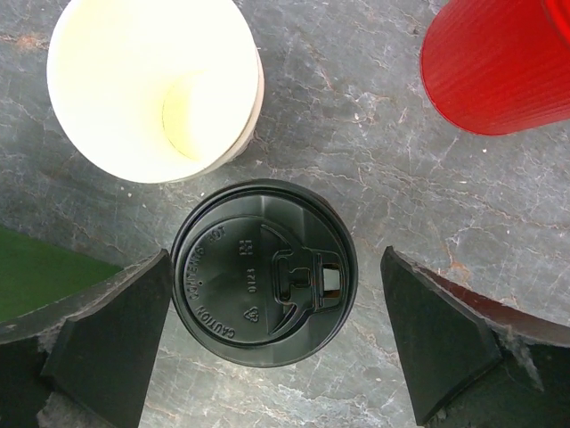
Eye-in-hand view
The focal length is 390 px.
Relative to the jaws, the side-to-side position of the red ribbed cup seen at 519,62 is 0.113 metres to the right.
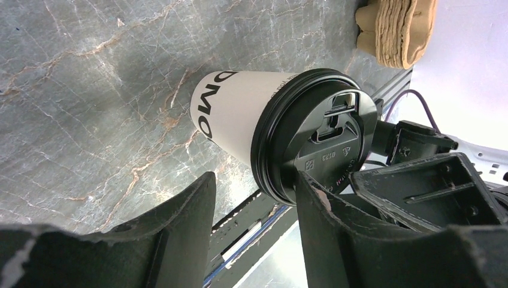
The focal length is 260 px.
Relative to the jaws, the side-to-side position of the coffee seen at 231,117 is 0.015 metres to the left.
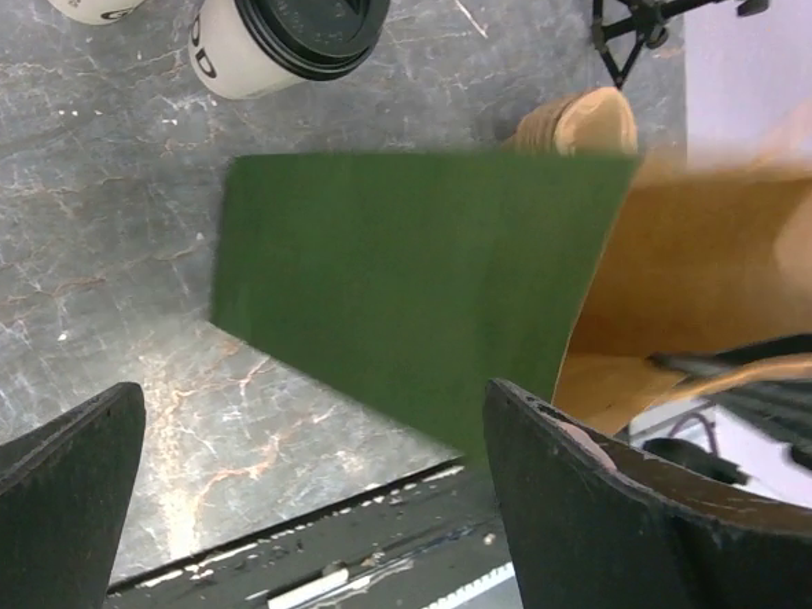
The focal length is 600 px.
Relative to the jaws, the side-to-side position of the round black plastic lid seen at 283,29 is 0.014 metres to the left.
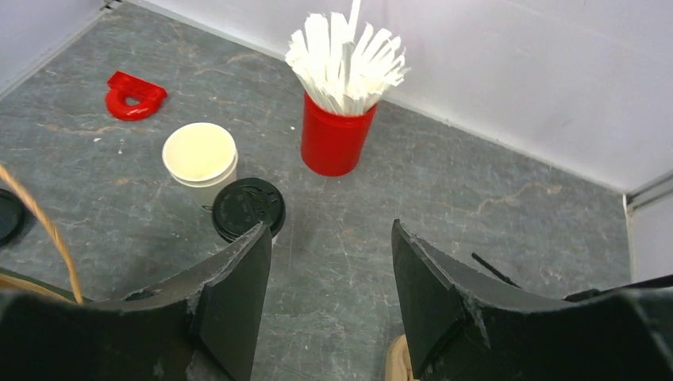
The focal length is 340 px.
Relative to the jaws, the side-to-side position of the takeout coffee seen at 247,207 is 0.105 metres to the left.
